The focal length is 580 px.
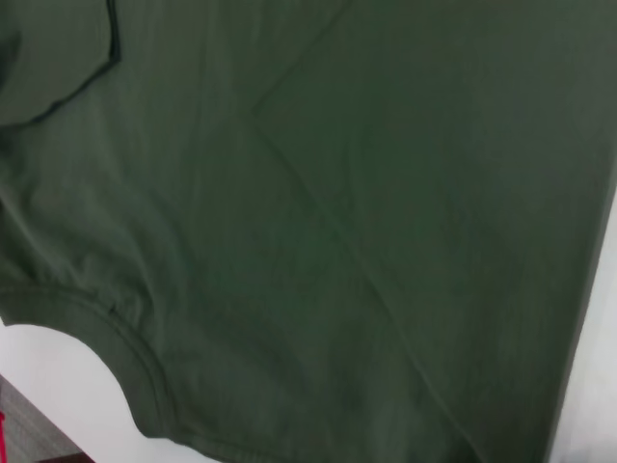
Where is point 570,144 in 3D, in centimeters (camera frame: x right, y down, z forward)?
(8.6, -3.0, 19.7)

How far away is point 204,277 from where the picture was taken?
12.13 inches

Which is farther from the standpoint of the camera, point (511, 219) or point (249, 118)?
point (249, 118)

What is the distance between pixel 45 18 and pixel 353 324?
327 millimetres

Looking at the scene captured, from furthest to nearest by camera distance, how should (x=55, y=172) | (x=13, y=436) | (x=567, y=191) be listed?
(x=13, y=436) → (x=55, y=172) → (x=567, y=191)

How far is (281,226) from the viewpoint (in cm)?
27.7

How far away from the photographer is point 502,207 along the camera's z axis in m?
0.211

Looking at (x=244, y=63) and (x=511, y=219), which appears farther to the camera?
(x=244, y=63)

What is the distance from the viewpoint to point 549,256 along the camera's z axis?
7.90 inches

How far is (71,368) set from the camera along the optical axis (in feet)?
1.231

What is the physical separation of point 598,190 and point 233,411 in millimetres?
196

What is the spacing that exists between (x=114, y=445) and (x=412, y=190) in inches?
9.41

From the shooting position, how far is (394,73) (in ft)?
0.786

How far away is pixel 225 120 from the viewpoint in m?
0.301

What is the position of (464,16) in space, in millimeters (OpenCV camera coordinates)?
(56, -81, 221)

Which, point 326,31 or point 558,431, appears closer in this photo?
point 558,431

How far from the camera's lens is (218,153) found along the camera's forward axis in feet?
0.996

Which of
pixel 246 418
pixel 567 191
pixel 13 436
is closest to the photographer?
pixel 567 191

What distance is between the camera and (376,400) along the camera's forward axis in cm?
24.7

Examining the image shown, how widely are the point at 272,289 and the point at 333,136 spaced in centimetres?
7.9

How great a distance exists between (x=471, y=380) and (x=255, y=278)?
11.5cm

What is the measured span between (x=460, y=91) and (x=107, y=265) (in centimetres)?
23.7

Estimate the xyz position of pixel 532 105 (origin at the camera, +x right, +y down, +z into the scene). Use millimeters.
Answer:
(76, -44, 205)
